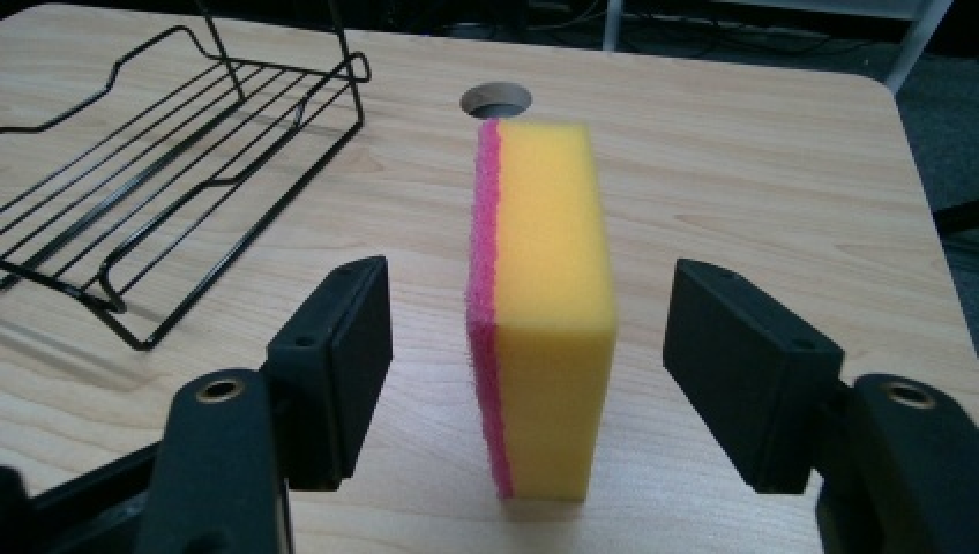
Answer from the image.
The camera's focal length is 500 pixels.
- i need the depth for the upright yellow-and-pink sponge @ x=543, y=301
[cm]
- 9.7 centimetres
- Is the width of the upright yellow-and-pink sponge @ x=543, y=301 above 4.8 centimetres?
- no
